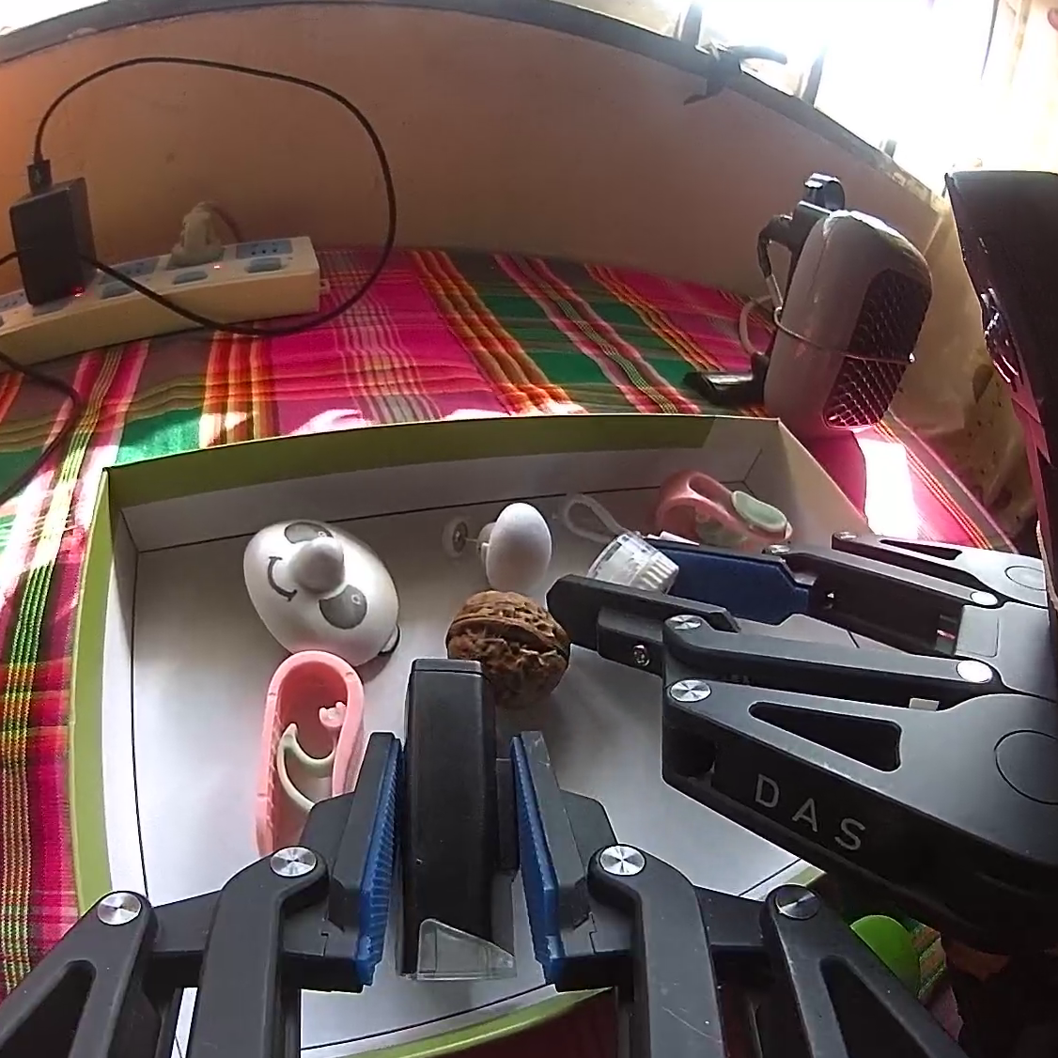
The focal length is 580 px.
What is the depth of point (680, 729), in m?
0.086
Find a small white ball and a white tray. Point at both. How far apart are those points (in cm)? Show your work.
Small white ball: at (521, 542), depth ≈ 15.4 cm
White tray: at (193, 528), depth ≈ 15.9 cm
Offset in the image plane ≈ 9.6 cm
Depth offset = 15.9 - 15.4 = 0.5 cm
Distance = sqrt(offset in the image plane^2 + depth offset^2) = sqrt(9.6^2 + 0.5^2) = 9.6 cm
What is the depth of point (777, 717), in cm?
8.0
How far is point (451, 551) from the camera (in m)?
0.176
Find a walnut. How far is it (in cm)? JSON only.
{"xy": [507, 645], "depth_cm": 13.4}
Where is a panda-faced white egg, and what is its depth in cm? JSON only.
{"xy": [319, 589], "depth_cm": 13.6}
